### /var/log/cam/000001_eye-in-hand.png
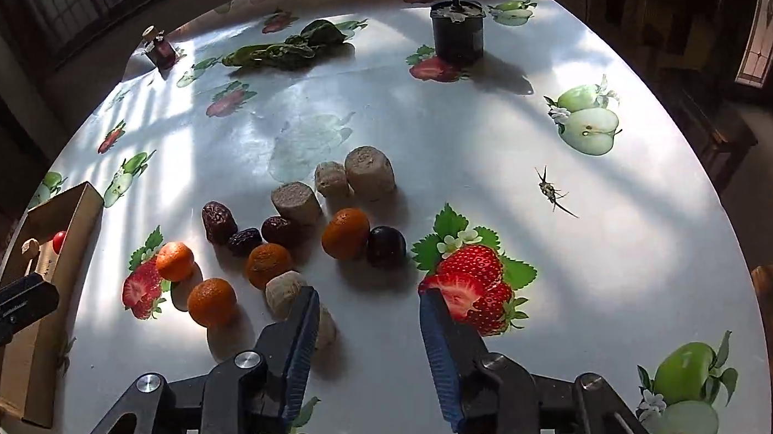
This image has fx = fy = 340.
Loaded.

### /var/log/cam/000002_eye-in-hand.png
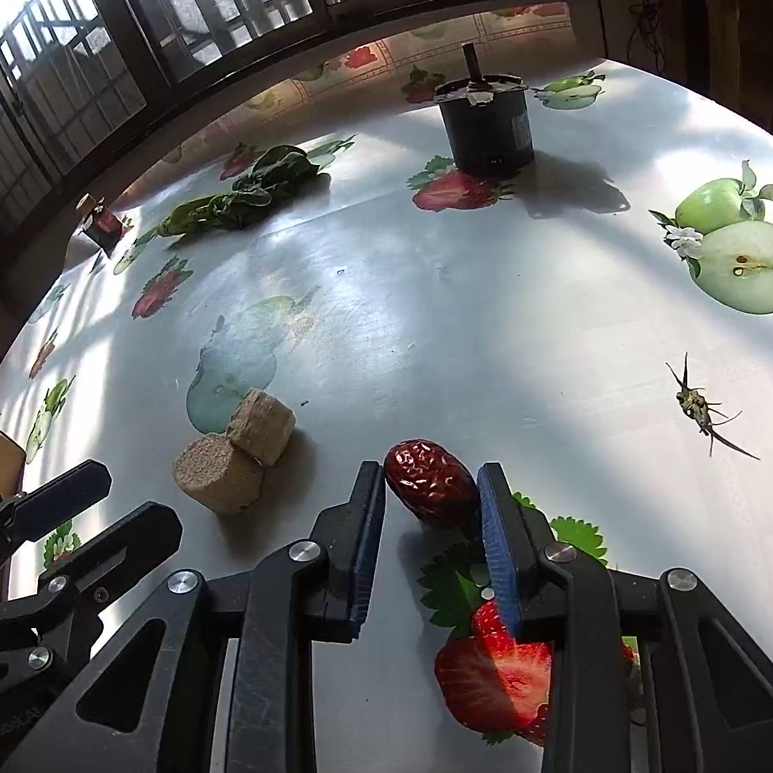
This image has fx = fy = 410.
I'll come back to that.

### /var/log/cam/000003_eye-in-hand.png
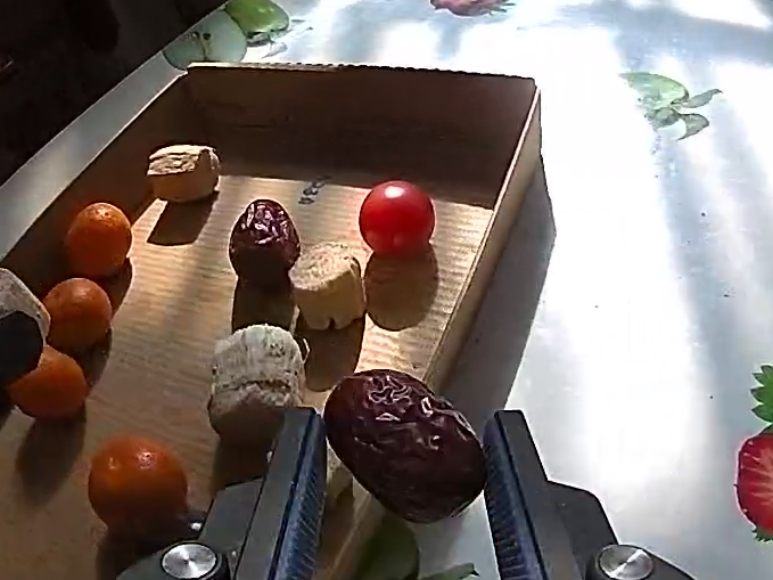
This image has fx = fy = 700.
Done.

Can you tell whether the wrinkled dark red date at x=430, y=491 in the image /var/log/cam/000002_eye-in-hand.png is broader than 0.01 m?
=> yes
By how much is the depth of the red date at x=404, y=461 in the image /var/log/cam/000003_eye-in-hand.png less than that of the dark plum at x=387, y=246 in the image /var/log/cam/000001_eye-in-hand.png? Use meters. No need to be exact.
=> 0.09 m
